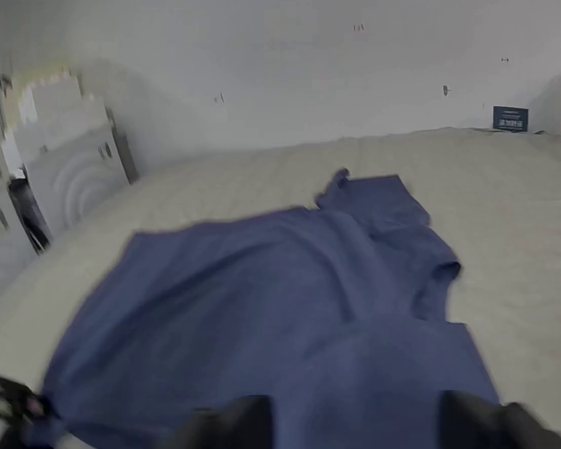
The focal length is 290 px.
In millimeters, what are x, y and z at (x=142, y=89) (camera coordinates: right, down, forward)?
(-756, -708, 1346)

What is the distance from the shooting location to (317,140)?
1.251 metres

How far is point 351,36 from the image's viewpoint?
1.010 m

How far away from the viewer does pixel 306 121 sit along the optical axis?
1.225 m

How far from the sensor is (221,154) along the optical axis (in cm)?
130.2

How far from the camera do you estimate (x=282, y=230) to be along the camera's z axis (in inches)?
19.39

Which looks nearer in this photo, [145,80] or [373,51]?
[373,51]

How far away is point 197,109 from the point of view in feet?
4.364

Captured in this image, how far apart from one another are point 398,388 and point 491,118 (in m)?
1.262

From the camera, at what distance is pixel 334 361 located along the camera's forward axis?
0.251 m

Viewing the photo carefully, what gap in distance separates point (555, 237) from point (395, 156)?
507 mm

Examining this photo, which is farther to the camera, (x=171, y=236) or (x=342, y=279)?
(x=171, y=236)

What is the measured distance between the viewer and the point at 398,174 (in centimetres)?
62.8

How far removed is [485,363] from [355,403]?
13.2 centimetres

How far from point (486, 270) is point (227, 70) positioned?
4.228 ft

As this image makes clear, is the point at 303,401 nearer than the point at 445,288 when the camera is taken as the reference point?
Yes

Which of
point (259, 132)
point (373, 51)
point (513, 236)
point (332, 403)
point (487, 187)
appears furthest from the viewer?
point (259, 132)

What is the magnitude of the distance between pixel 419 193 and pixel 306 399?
0.449m

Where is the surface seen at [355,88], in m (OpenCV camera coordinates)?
(0.278, -0.577, 1.105)

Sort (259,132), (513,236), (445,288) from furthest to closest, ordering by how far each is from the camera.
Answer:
(259,132), (513,236), (445,288)

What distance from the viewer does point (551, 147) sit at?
656 mm

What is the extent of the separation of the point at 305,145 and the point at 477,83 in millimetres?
777

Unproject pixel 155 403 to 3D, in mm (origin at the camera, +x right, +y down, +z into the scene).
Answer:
(-150, 181, 260)
